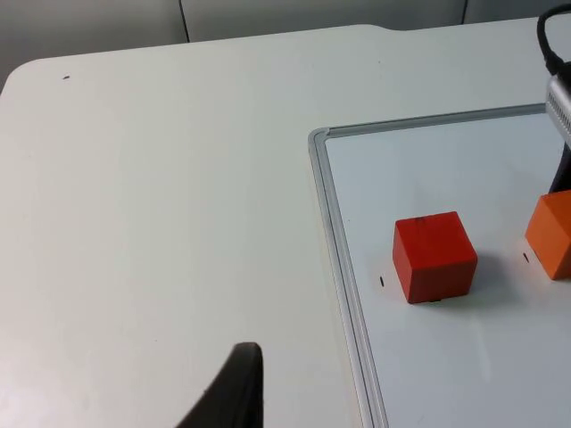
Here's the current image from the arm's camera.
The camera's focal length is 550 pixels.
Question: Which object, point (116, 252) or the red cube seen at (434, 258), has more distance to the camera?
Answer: It would be point (116, 252).

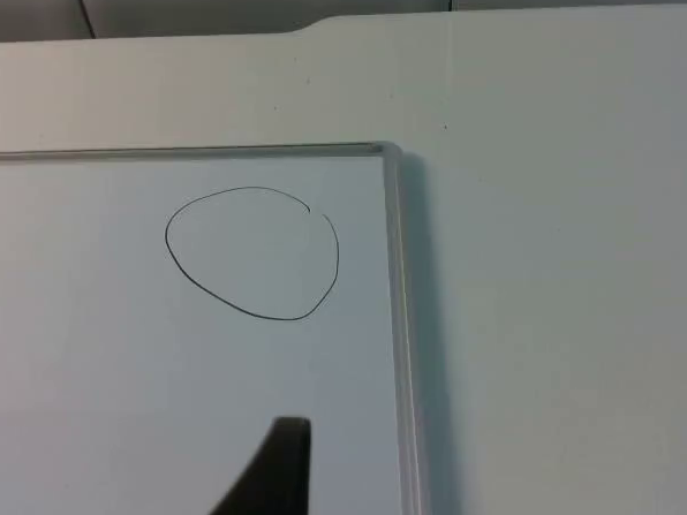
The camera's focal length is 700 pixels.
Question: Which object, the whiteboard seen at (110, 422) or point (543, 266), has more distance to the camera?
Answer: It would be point (543, 266).

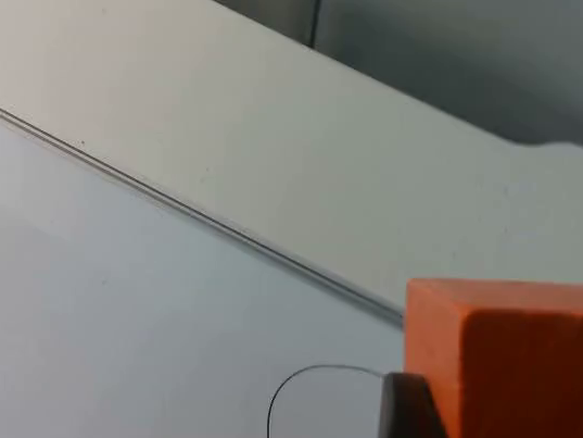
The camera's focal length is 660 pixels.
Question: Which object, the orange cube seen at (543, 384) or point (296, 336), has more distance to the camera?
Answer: It would be point (296, 336).

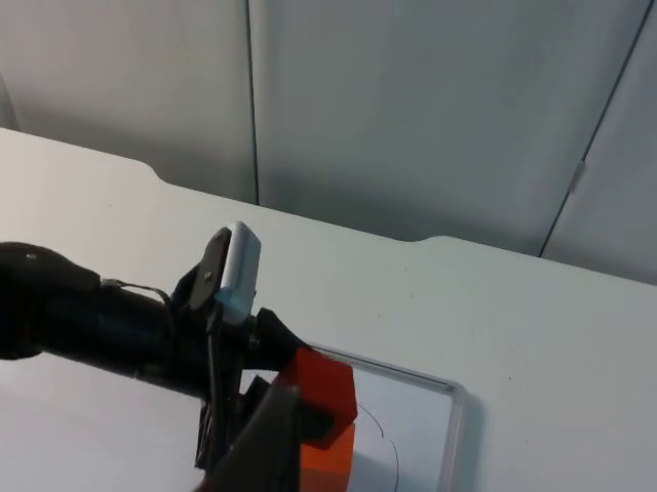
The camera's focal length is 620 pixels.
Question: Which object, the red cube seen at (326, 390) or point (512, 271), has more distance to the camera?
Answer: It would be point (512, 271).

